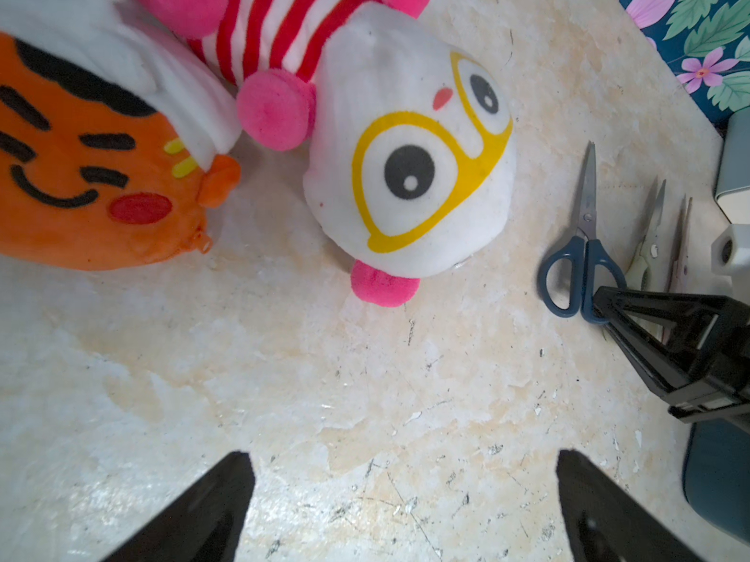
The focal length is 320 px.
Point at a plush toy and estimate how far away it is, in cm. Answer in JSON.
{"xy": [346, 78], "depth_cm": 13.3}
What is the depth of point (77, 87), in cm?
10.2
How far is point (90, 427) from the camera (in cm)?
14.6
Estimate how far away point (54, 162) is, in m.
0.10
